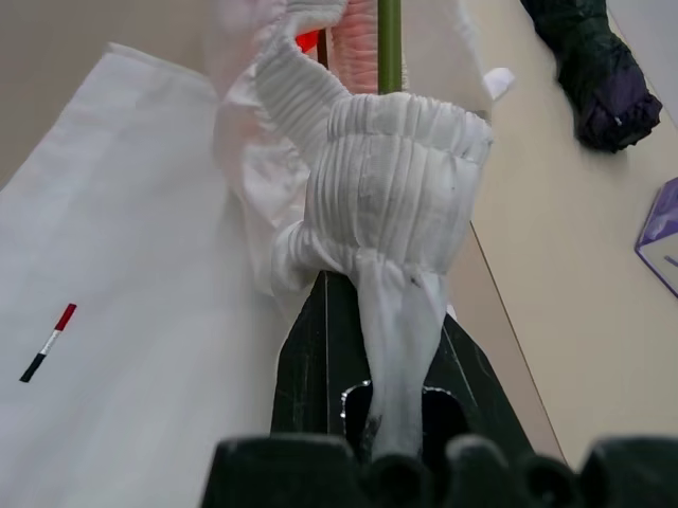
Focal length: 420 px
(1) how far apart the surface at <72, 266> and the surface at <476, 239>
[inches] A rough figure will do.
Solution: 10 inches
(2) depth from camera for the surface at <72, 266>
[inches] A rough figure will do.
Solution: 8 inches
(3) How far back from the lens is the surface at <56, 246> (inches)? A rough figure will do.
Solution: 8 inches
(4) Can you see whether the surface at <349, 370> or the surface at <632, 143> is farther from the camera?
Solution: The surface at <632, 143>
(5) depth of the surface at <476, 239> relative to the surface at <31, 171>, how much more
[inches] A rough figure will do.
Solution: 5 inches
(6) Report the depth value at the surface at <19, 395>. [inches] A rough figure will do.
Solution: 7 inches
